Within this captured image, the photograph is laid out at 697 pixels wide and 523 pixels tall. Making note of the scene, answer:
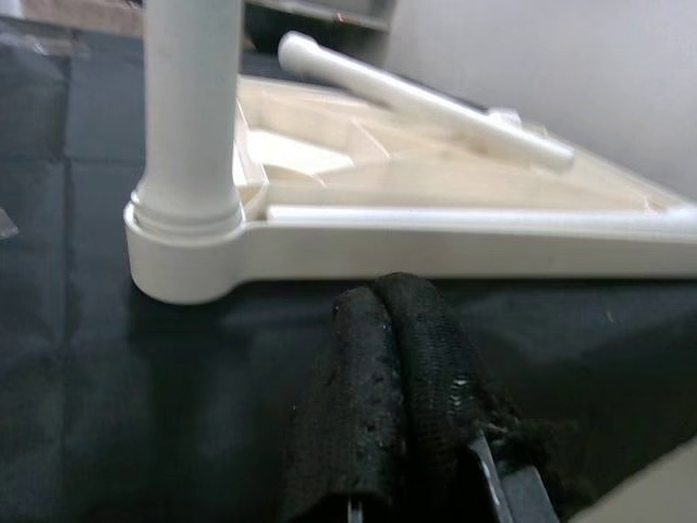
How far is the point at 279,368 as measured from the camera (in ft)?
0.652

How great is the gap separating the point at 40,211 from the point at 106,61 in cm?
38.6

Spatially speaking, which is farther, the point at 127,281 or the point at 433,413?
the point at 127,281

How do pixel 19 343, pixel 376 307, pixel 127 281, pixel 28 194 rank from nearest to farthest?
pixel 376 307 → pixel 19 343 → pixel 127 281 → pixel 28 194

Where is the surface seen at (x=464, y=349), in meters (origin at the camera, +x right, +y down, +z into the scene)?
(0.017, 0.013, 0.067)

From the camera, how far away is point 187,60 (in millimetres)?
160

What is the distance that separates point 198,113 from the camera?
0.172m

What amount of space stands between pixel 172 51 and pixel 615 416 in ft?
1.008

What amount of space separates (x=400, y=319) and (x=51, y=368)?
0.534 feet

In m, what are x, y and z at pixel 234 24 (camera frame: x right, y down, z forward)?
(-0.043, -0.089, 0.162)

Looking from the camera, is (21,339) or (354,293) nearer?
(354,293)

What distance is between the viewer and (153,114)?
6.84 inches

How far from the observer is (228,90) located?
0.174m

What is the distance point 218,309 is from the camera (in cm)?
22.0

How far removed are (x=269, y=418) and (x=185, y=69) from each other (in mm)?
138

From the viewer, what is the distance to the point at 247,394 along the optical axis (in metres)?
0.184

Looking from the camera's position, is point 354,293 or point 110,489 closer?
point 354,293

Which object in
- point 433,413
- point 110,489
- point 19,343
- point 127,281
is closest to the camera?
point 433,413

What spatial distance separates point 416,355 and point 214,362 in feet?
0.486

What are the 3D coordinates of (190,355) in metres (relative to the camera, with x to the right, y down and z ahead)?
(-0.070, 0.040, 0.193)

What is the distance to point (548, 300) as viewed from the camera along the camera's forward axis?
0.298 m

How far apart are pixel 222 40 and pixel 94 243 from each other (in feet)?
0.475

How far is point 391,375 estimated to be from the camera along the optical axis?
0.063 metres
